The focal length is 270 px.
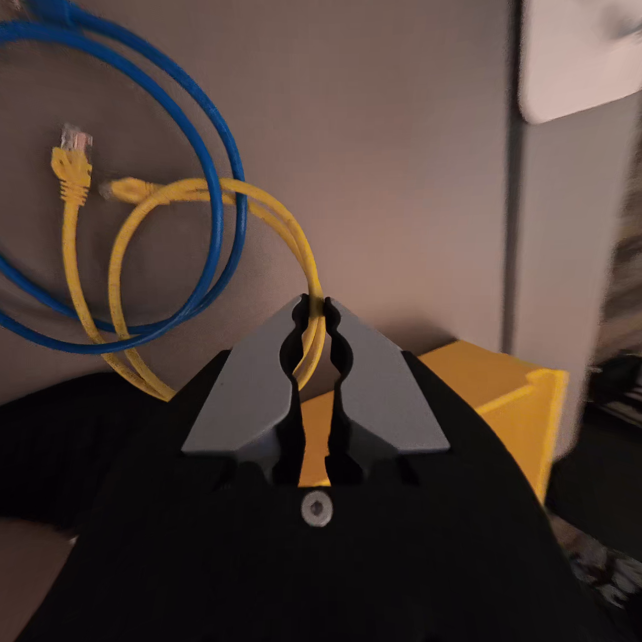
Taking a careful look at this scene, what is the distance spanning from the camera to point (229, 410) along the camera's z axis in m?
0.07

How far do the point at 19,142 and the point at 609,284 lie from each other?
2.32 m

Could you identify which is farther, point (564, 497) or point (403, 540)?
point (564, 497)

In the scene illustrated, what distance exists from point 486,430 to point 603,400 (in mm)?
2579

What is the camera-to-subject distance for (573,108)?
0.26 metres

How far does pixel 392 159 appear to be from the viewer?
22.3 centimetres

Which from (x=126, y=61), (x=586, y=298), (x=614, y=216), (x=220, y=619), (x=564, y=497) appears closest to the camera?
(x=220, y=619)

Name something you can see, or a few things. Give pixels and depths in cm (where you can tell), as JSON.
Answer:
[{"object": "blue cord", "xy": [215, 194]}, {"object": "yellow ethernet cord", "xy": [278, 215]}, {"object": "grey table", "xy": [382, 139], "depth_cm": 21.5}]

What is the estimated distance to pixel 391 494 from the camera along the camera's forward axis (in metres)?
0.05

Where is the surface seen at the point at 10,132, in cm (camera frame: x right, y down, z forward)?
(-17.4, -10.6, 15.1)

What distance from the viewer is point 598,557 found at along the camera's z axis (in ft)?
10.55

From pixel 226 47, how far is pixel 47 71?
9.9 cm

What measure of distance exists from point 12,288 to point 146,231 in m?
0.09

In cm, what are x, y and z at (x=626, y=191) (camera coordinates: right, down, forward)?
(152.3, -64.7, 134.1)

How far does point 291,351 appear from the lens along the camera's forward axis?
102 millimetres

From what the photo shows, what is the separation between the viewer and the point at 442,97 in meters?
0.22

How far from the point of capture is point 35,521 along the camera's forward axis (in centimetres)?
20.9

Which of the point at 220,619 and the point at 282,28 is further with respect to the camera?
the point at 282,28
